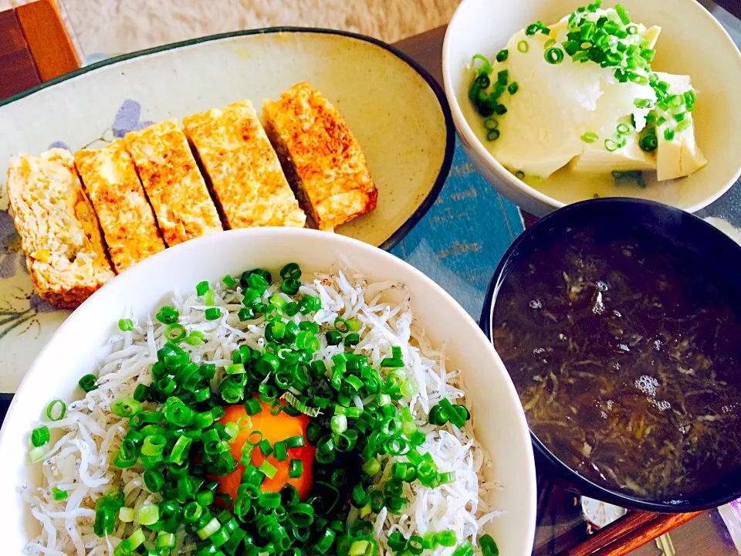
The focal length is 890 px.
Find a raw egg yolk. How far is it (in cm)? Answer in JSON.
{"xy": [272, 436], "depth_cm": 28.1}
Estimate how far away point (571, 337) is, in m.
0.318
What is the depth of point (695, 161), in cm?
36.1
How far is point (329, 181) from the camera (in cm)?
36.2
